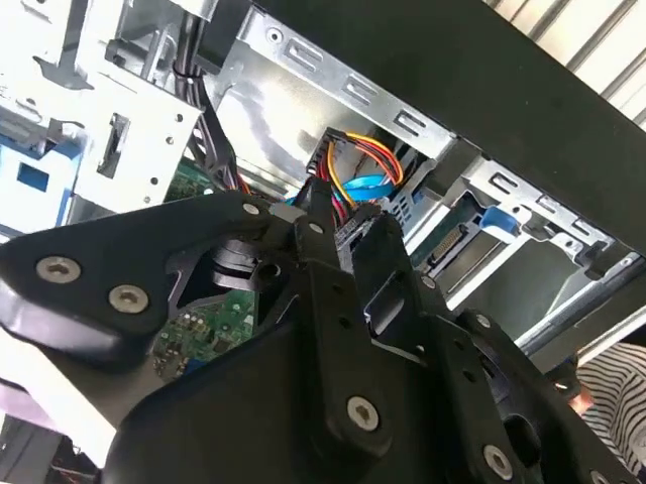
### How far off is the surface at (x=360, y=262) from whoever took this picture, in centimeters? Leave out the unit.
14.1

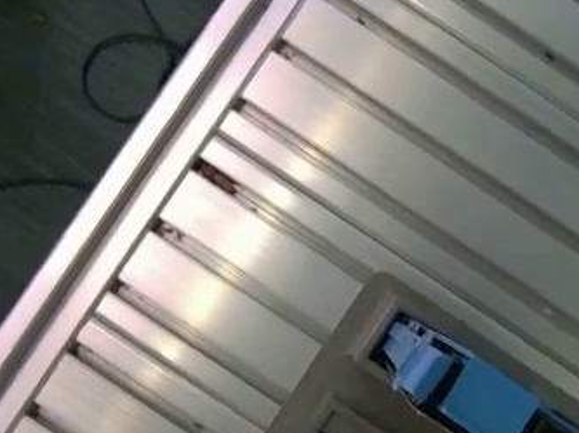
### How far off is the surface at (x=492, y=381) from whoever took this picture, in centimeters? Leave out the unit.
21.4

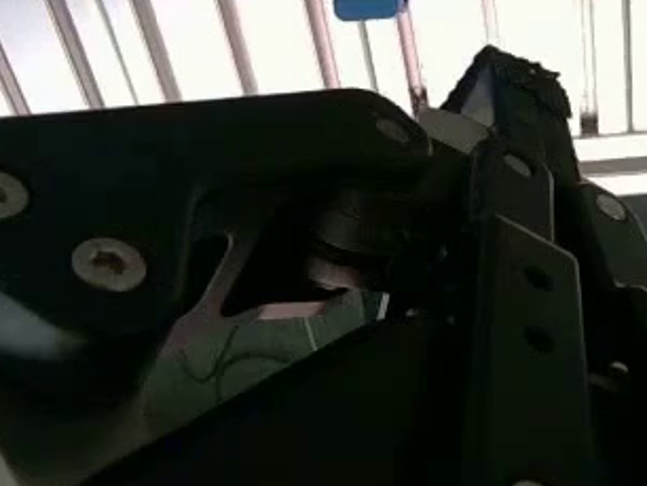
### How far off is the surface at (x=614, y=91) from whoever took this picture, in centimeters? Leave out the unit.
37.5

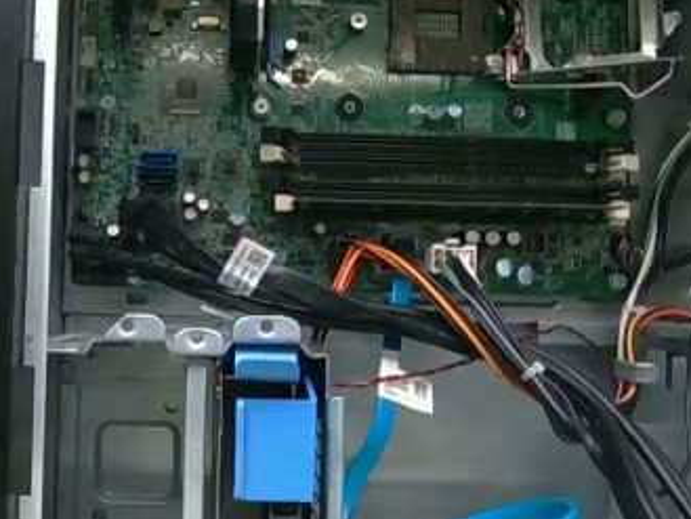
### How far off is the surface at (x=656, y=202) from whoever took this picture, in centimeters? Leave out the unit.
38.2

